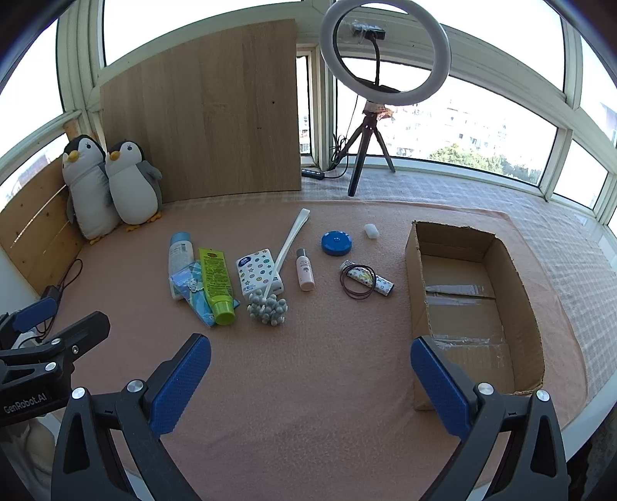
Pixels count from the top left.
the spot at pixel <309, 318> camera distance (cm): 31
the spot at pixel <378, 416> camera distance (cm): 22
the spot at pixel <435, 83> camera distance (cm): 28
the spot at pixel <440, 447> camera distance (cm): 18
